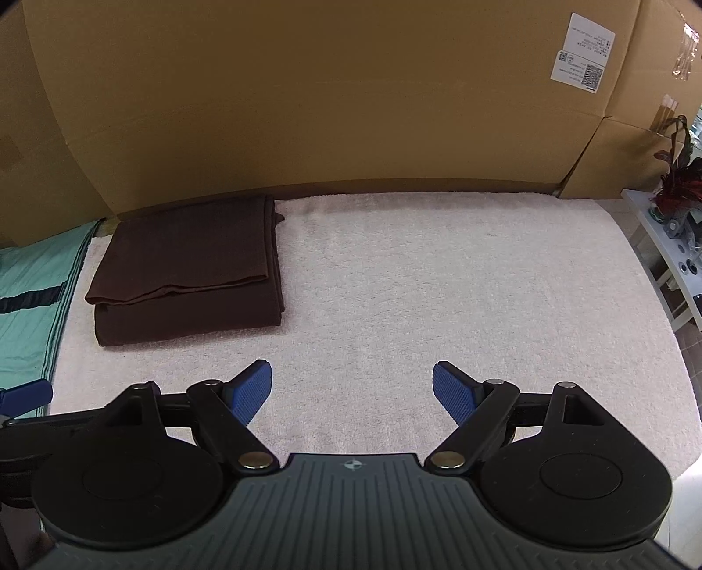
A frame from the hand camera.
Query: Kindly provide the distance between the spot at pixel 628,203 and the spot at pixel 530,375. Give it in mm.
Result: Roughly 410 millimeters.
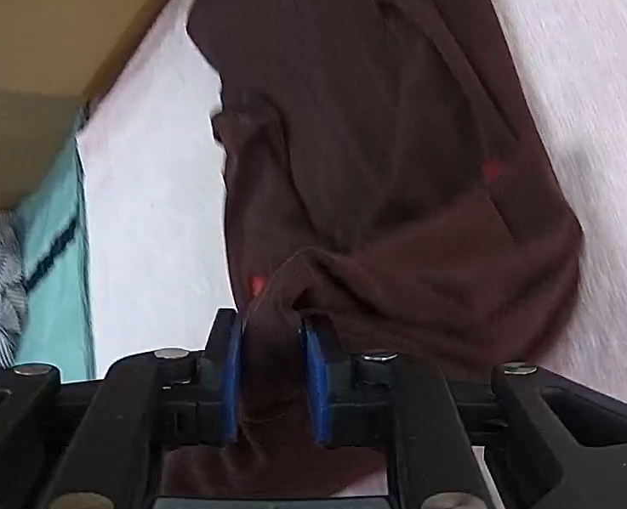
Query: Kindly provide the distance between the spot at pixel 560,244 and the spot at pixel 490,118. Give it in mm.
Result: Roughly 60 millimeters.
